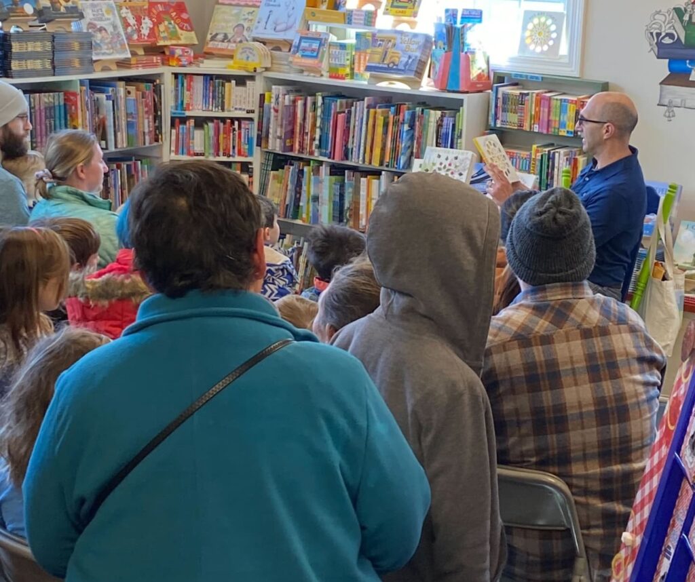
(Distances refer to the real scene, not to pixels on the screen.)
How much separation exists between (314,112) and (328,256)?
87.6 inches

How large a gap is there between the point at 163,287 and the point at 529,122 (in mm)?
3665

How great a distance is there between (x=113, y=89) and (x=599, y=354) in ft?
12.4

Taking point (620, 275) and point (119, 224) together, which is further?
point (620, 275)

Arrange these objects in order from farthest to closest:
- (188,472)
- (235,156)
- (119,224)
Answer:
(235,156) → (119,224) → (188,472)

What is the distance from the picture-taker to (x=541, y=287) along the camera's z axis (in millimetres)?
2029

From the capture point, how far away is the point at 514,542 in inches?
80.7

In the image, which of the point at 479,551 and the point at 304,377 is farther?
the point at 479,551

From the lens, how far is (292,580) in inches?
45.4

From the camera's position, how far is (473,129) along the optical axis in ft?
15.4

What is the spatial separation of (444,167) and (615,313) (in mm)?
2367

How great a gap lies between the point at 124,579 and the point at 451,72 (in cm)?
387

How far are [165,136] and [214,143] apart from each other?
0.29m

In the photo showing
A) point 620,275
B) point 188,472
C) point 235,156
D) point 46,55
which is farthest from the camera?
point 235,156

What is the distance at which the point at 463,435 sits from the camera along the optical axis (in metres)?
1.58

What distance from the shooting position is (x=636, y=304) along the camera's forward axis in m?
4.09

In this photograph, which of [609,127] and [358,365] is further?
[609,127]

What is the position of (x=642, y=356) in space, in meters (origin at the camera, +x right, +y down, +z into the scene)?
(0.65, 0.14, 2.01)

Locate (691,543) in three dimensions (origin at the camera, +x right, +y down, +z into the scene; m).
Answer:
(0.53, 0.39, 1.40)

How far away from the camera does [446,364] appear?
161 cm

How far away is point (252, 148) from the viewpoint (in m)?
5.46

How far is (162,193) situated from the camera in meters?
1.19

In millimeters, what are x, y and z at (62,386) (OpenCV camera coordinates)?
(-371, 125, 1189)
